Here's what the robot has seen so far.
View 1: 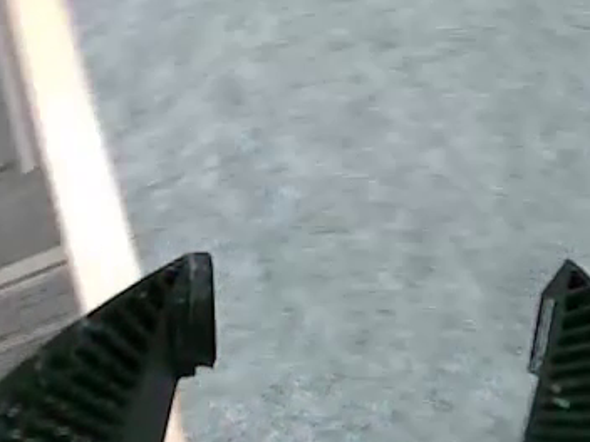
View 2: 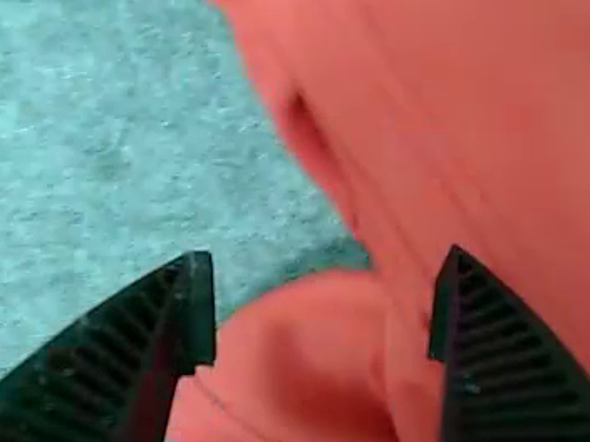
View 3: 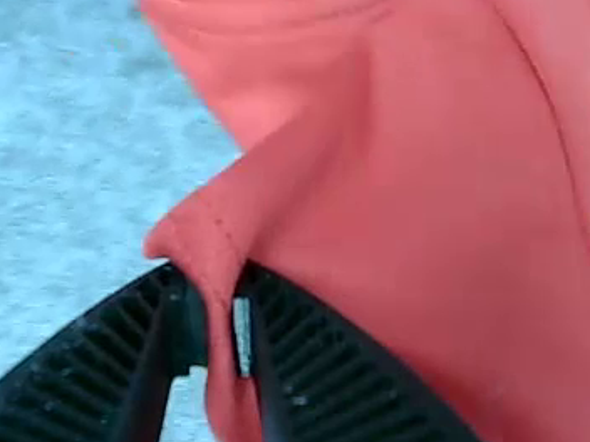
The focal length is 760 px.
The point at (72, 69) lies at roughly 193 mm from the camera.
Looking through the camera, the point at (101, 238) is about 214 mm away.
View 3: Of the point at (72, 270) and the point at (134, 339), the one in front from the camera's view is the point at (134, 339).
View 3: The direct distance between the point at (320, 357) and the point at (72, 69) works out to 122 mm.
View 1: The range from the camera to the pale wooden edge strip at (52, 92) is 278 mm.
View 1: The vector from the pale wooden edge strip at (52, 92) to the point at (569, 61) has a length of 181 mm.
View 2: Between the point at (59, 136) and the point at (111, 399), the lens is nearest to the point at (111, 399).
